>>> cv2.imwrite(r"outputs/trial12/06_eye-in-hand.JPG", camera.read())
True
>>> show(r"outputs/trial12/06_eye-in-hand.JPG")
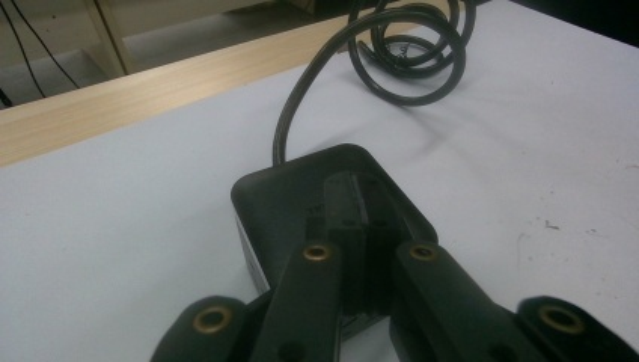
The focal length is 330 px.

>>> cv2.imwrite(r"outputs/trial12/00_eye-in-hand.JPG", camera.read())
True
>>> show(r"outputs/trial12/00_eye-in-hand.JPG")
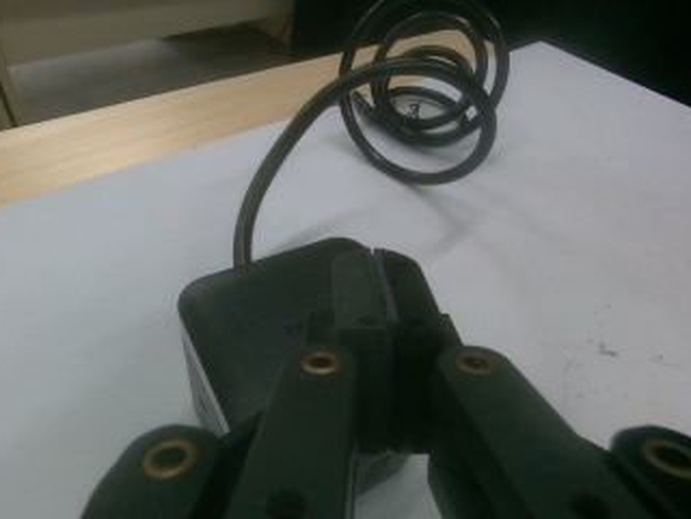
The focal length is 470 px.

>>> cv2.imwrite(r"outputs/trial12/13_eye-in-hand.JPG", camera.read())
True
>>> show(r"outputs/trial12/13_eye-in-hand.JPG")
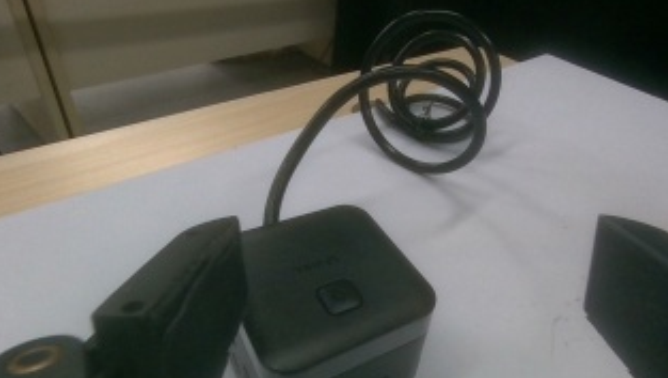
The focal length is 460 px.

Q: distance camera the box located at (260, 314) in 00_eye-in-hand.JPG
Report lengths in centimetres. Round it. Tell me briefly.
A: 12 centimeters.
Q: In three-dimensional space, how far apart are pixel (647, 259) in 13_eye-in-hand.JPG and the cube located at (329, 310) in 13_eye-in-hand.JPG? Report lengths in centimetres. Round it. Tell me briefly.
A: I get 9 centimeters.
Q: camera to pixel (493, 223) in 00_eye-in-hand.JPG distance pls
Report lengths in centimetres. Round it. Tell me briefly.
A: 26 centimeters, roughly.
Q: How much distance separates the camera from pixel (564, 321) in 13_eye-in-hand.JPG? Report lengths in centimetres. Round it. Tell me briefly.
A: Depth: 21 centimeters.
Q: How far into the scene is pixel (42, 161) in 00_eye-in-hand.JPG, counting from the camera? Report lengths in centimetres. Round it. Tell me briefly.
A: It's 27 centimeters away.
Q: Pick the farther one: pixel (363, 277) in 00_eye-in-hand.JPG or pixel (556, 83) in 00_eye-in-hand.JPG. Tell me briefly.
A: Pixel (556, 83) in 00_eye-in-hand.JPG, I'd say.
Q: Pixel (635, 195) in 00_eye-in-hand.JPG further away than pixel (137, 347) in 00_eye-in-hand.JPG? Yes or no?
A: yes
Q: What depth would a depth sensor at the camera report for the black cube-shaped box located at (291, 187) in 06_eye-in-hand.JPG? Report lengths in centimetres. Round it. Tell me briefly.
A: Close to 12 centimeters.
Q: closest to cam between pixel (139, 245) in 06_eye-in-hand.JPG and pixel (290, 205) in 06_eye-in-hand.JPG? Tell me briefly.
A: Pixel (290, 205) in 06_eye-in-hand.JPG is nearer the lens.
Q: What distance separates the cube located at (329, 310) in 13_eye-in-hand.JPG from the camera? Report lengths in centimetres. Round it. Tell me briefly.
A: Estimated at 14 centimeters.
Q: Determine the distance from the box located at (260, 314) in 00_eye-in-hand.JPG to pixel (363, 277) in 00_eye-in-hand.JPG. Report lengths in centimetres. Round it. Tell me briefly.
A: ~4 centimeters
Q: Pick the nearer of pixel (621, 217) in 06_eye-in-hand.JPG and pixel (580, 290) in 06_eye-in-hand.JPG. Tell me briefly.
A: That would be pixel (580, 290) in 06_eye-in-hand.JPG.
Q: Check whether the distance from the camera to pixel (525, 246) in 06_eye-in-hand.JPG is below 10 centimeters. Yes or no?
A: no
